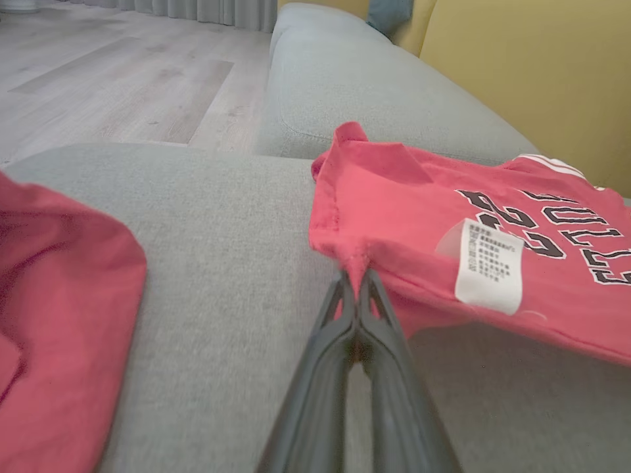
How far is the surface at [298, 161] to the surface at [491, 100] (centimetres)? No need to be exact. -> Close to 77 cm.
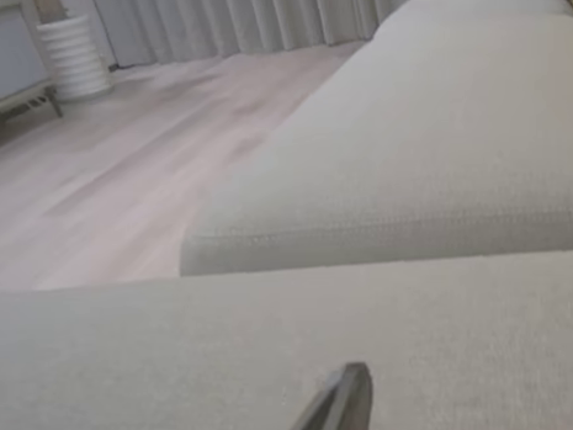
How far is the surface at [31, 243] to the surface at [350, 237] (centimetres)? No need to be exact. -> Close to 140 cm.
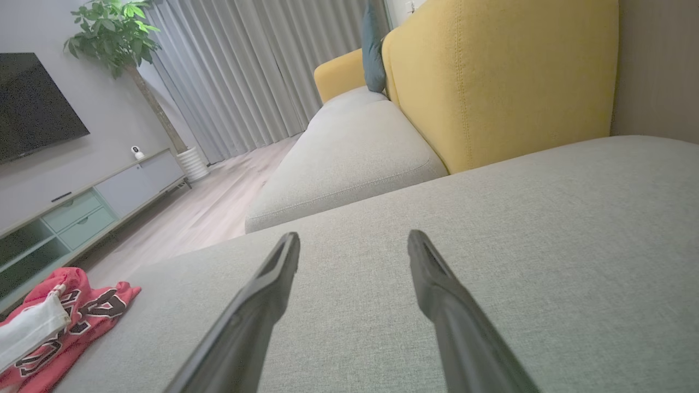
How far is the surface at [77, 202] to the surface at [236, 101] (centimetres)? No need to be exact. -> Close to 233 cm.
